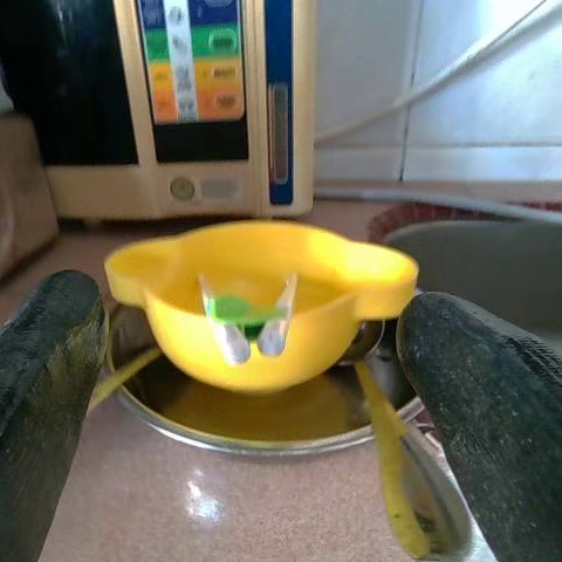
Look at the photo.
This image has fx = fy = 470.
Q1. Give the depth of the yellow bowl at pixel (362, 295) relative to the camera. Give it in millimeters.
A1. 200

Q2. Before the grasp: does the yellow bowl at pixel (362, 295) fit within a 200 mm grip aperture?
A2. yes

